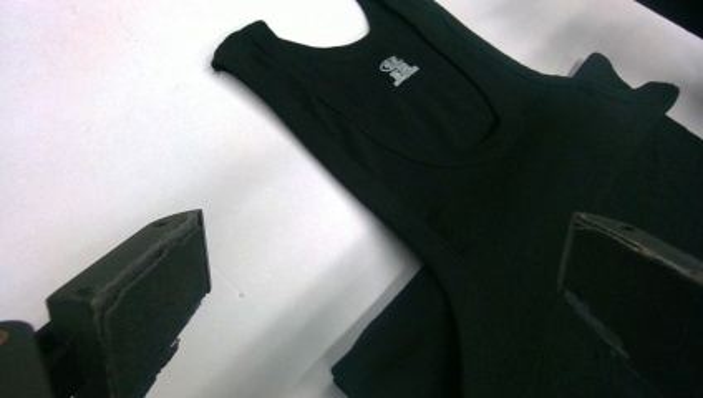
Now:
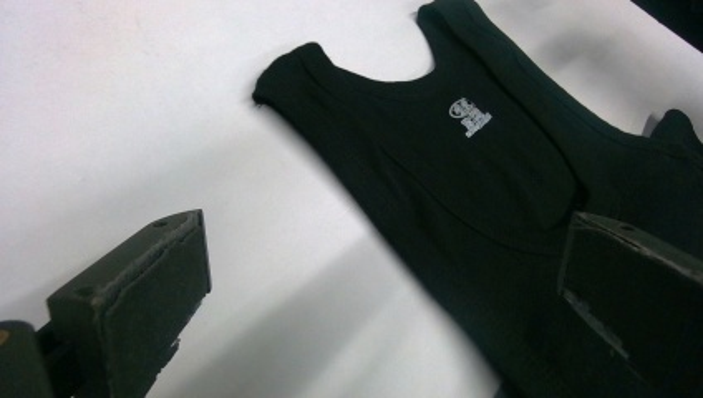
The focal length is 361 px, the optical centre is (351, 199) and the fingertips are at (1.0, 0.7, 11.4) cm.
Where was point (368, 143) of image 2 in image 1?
[307, 94]
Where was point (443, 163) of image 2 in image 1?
[371, 105]
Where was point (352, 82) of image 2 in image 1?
[294, 49]
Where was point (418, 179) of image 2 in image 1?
[349, 118]
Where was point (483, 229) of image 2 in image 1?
[402, 151]
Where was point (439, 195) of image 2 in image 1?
[366, 129]
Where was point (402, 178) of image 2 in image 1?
[334, 117]
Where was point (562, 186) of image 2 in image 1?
[480, 118]
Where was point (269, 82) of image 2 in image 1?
[225, 53]
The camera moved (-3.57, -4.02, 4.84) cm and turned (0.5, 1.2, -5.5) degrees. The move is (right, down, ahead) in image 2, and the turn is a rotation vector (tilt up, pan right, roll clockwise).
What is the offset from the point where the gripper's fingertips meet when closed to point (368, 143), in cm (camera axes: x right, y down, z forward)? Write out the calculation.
In image 1: (307, 94)
Lens distortion: small
Without the rotation = (307, 94) rotated by (-0.5, -1.2, 5.5) degrees = (310, 93)
Shift in x = 310 - 368 = -58 px
Pixels from centre = 310 - 351 = -41 px
Depth = (focal length * move right - pixels from centre * move ahead) / shift = (361 * (-3.57) - (-41) * 4.84) / (-58) = (-1288.77 - (-198.44)) / (-58) = -1090.33 / (-58) = 18.8 cm
Right of the camera = (x - centre x) * depth / focal length = (368 - 351) * 18.8 / 361 = 0.9 cm
Down from the camera = (y - centre y) * depth / focal length = (143 - 199) * 18.8 / 361 = -2.9 cm
From the fingertips = (right, down, depth) - fingertips = (0.9, -2.9, 18.8) - (1.0, 0.7, 11.4) = (-0.1, -3.6, 7.4) cm
Between the fingers? no
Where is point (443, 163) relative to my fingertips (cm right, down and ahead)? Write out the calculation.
In image 1: (371, 105)
Lens distortion: small
Without the rotation = (371, 105) rotated by (-0.5, -1.2, 5.5) degrees = (372, 110)
Shift in x = 372 - 443 = -71 px
Pixels from centre = 372 - 351 = 21 px
Depth = (focal length * move right - pixels from centre * move ahead) / shift = (361 * (-3.57) - 21 * 4.84) / (-71) = (-1288.77 - 101.64) / (-71) = -1390.41 / (-71) = 19.6 cm
Right of the camera = (x - centre x) * depth / focal length = (443 - 351) * 19.6 / 361 = 5.0 cm
Down from the camera = (y - centre y) * depth / focal length = (163 - 199) * 19.6 / 361 = -2.0 cm
From the fingertips = (right, down, depth) - fingertips = (5.0, -2.0, 19.6) - (1.0, 0.7, 11.4) = (4.0, -2.7, 8.2) cm
Between the fingers? no
